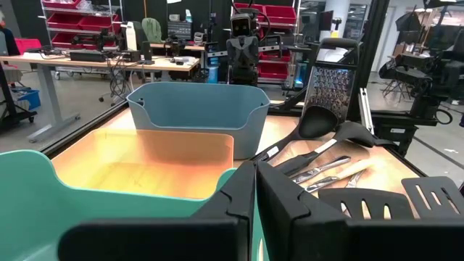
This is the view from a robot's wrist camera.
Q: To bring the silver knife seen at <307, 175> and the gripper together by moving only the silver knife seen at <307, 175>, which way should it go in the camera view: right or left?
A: left
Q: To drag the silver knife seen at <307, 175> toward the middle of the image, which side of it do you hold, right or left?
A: left
